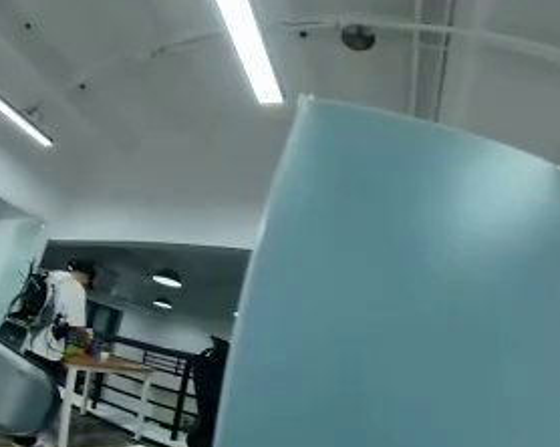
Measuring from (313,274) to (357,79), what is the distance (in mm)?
3065

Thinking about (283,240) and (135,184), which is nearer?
(283,240)

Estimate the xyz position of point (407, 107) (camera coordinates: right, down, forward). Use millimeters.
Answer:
(1122, -1146, 2778)

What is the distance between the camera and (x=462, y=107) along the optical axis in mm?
2366

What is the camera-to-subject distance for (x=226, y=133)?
13.175 feet

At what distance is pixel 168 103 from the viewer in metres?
3.843

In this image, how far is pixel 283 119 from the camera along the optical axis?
3.532 meters

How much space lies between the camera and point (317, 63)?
2.783m

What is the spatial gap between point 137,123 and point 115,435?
372.4cm

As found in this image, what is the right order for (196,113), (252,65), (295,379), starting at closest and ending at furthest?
(295,379) → (252,65) → (196,113)

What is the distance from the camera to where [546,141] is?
224.0 cm

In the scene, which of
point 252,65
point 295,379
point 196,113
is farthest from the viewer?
point 196,113

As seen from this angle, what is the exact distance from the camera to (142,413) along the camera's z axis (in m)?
2.570

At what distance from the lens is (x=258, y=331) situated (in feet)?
0.229

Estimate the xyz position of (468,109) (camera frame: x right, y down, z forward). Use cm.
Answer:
(155.6, -111.2, 243.1)

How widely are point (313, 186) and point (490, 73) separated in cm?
280.1

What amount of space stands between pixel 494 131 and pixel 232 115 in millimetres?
2755

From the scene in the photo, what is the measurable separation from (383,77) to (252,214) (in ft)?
5.893

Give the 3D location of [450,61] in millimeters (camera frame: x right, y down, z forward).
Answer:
(1149, -1292, 2061)

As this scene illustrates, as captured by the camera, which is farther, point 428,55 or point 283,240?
point 428,55

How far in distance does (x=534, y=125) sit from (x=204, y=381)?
340.7 cm

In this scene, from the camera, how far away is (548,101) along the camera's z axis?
1.950m

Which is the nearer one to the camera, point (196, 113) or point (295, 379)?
point (295, 379)
